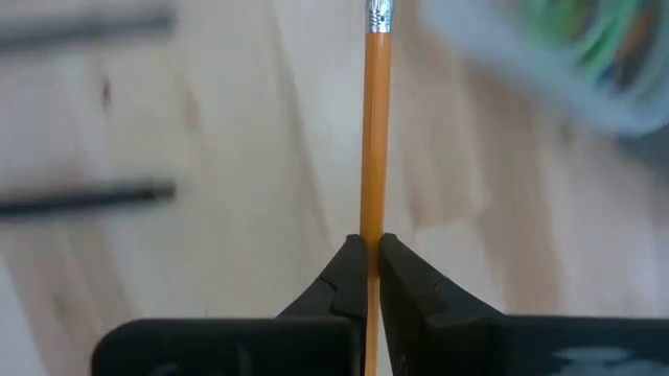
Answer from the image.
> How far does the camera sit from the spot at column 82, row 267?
0.143 meters
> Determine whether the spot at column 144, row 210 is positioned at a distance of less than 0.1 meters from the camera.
no
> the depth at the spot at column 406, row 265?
0.082 meters
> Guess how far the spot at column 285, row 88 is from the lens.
0.155 meters
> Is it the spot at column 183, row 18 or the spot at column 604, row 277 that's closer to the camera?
the spot at column 183, row 18
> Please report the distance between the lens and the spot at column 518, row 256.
0.188 meters
